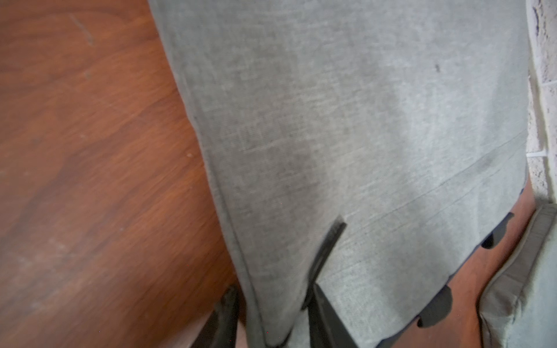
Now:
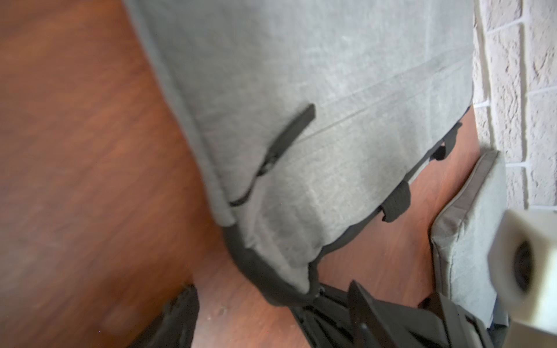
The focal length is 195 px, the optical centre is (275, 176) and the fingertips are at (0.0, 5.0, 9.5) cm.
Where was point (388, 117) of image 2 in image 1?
[432, 224]
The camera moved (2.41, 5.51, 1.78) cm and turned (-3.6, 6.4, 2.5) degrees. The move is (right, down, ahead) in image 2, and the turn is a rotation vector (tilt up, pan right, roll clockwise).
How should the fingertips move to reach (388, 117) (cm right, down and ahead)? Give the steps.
Same point in image 1: (432, 224)
Lens distortion: small, but non-square pixels can throw off triangulation
Depth ≈ 15.1 cm
Right of the camera ≈ 8.8 cm
Down from the camera ≈ -4.3 cm
From the fingertips = (right, down, depth) − fingertips = (8.8, -4.3, 15.1) − (0.0, 5.0, 9.5) = (8.8, -9.3, 5.6) cm
Would the fingertips close on that exact spot? no
